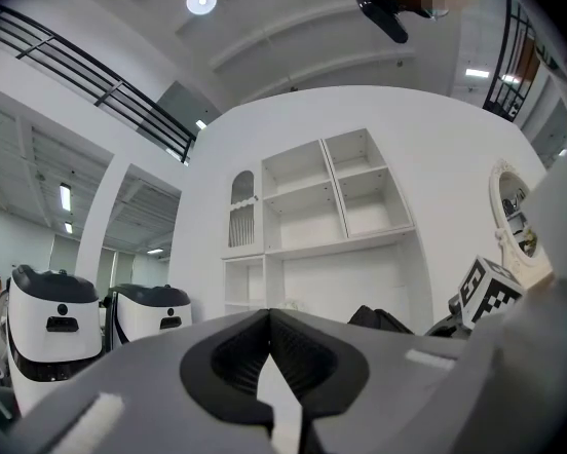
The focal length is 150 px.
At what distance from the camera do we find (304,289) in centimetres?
87.2

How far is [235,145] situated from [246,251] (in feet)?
4.747

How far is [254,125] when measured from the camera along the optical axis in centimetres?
167.6

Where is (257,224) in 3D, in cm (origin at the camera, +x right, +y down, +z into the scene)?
(-14.1, -1.5, 82.7)

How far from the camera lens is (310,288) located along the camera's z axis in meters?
0.862

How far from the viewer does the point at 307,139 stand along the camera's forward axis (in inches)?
49.03

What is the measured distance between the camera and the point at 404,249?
722mm

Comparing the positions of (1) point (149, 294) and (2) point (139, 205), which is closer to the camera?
(1) point (149, 294)

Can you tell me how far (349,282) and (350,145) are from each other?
32.96 inches

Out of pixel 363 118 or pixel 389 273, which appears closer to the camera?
pixel 389 273

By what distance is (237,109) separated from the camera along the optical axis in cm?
211.6

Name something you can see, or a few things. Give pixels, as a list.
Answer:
- ceiling lamp [201, 1]

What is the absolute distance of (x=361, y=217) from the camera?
0.873 m

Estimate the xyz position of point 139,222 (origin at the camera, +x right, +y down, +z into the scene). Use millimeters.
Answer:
(-3401, -153, 2815)

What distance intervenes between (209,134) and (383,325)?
117.07 inches

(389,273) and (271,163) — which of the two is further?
(271,163)

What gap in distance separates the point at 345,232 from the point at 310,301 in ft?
1.489

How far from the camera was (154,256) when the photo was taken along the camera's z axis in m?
4.965
